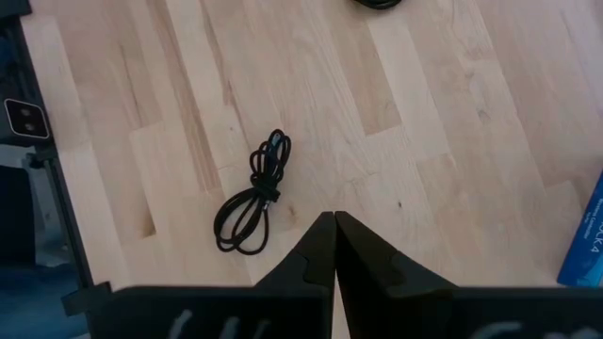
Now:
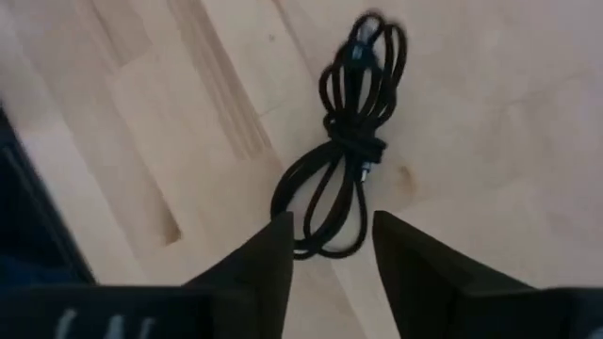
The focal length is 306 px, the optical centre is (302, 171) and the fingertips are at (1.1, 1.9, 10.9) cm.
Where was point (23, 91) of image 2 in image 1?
[70, 128]
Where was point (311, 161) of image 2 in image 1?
[242, 196]
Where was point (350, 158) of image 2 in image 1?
[261, 197]
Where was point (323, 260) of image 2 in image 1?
[238, 254]
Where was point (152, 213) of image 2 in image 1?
[138, 216]
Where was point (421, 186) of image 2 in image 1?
[299, 218]
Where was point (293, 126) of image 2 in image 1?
[235, 177]
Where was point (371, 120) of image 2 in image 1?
[272, 179]
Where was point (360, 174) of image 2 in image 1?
[264, 206]
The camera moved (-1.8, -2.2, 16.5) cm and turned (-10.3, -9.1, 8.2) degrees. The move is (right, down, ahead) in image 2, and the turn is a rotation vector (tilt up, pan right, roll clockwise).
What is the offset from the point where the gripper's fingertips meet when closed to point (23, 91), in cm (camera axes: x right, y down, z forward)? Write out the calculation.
Match in image 1: (70, 128)
Lens distortion: small
With the camera's turn undone = (70, 128) rotated by (10.3, 9.1, -8.2) degrees = (126, 106)
Shift in x = 126 − 23 = 103 px
Pixels from centre = 126 − 302 = -176 px
Depth = (focal length × move right − pixels from centre × move ahead) ÷ shift = (306 × (-1.8) − (-176) × 16.5) ÷ 103 = (-550.8 − (-2904)) ÷ 103 = 2353.2 ÷ 103 = 22.8 cm
Right of the camera ≈ -21.1 cm
Down from the camera ≈ -6.0 cm
Offset = (right, down, depth) − fingertips = (-21.1, -6.0, 22.8) − (1.1, 1.9, 10.9) = (-22.2, -7.9, 11.9) cm
If I closed now, would that point be between the fingertips? no
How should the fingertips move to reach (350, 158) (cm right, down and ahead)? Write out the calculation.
Match in image 1: (261, 197)
Lens distortion: small
With the camera's turn undone = (261, 197) rotated by (10.3, 9.1, -8.2) degrees = (310, 144)
Shift in x = 310 − 350 = -40 px
Pixels from centre = 310 − 302 = 8 px
Depth = (focal length × move right − pixels from centre × move ahead) ÷ shift = (306 × (-1.8) − 8 × 16.5) ÷ (-40) = (-550.8 − 132) ÷ (-40) = -682.8 ÷ (-40) = 17.1 cm
Right of the camera = (x − centre x) × depth ÷ focal length = (350 − 302) × 17.1 ÷ 306 = 2.7 cm
Down from the camera = (y − centre y) × depth ÷ focal length = (158 − 171) × 17.1 ÷ 306 = -0.7 cm
Offset = (right, down, depth) − fingertips = (2.7, -0.7, 17.1) − (1.1, 1.9, 10.9) = (1.6, -2.6, 6.2) cm
If I closed now, would that point be between the fingertips? no
